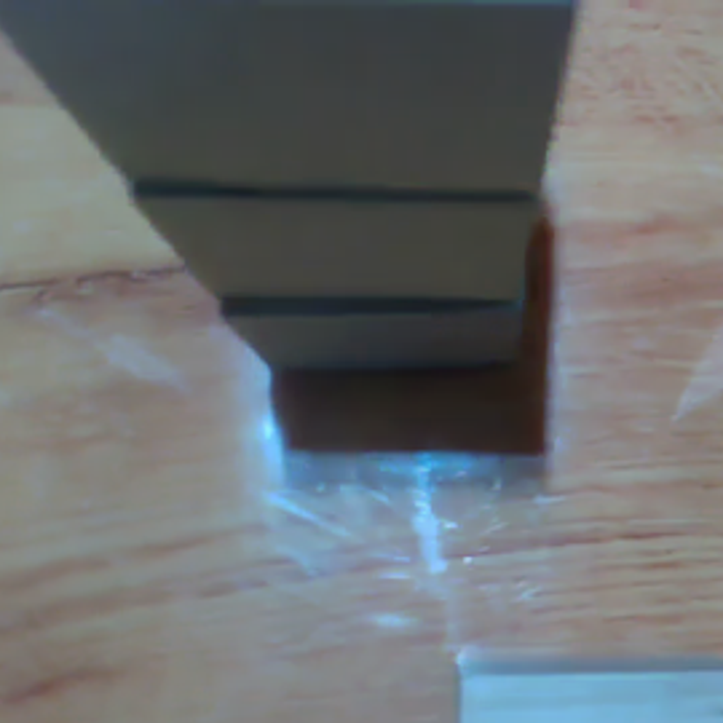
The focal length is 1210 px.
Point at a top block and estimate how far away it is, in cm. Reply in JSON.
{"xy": [381, 95], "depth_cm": 13.4}
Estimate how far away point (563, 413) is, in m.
0.288
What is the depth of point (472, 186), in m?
0.164
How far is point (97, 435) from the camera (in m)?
0.284
